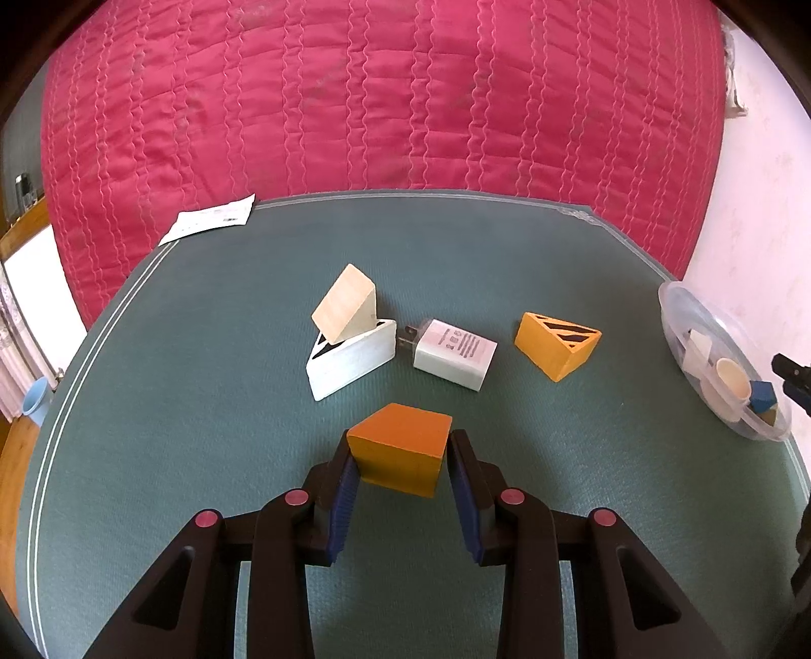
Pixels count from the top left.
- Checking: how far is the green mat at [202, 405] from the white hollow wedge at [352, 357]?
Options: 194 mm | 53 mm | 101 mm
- 101 mm
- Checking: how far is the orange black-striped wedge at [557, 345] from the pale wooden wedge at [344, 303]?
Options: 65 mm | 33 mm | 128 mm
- 128 mm
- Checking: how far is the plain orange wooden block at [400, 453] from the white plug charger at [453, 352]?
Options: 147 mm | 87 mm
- 87 mm
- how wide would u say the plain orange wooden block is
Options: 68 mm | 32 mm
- 32 mm
